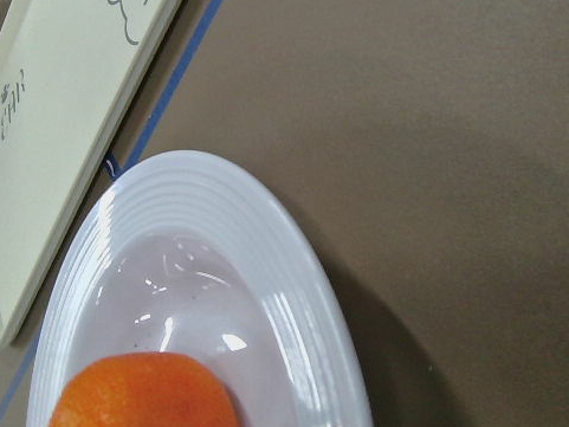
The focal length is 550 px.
What's the front-to-back distance from the point at column 508, row 49 to the point at column 31, row 68, relative to the camera? Reply in plain English. -> Looks like 28.9 cm.
What's the front-to-back distance from the point at column 499, row 111 to the point at column 180, row 325, relative to the camera? Reply in plain English. -> Looks like 6.0 cm.
What's the front-to-back distance from the point at column 465, row 123 to the point at column 121, row 89, relative to the camera? Reply in plain English. -> Looks like 13.5 cm.
How far is the point at column 523, row 178 from where the picture was taken? Reply in plain English. -> I'd estimate 15.1 cm.
distance from the point at column 465, row 123 to the point at column 180, row 325? Reply in plain English. -> Best guess: 13.1 cm.
I'd like to know the distance between the point at column 523, row 178 and the point at column 121, row 89. Reply in plain English. -> They're about 22.4 cm apart.
